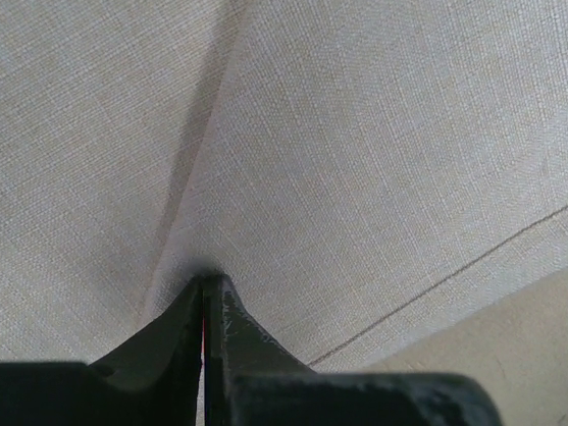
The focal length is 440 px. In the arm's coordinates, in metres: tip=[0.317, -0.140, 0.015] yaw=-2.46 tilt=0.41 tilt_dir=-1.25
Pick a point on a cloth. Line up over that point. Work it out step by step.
Cloth: pixel (361, 131)
Going straight down, the gripper lands at: (209, 275)
Error right in the picture ≈ 0.048 m
Error up in the picture ≈ 0.051 m
Picture right, in the arm's axes = (cos(yaw), sin(yaw)) = (cos(-2.46), sin(-2.46)) = (-0.777, -0.630)
Picture up, in the arm's axes = (-sin(yaw), cos(yaw)) = (0.630, -0.777)
Move = error right × picture right + error up × picture up = 0.048 × (-0.777, -0.630) + 0.051 × (0.630, -0.777) = (-0.005, -0.070) m
Target = tip + move = (0.317, -0.140) + (-0.005, -0.070) = (0.312, -0.210) m
Distance to move = √((-0.005)² + (-0.070)²) = 0.070 m
Lined up to begin with (within 0.02 m)? 0.070 ≥ 0.02, so no
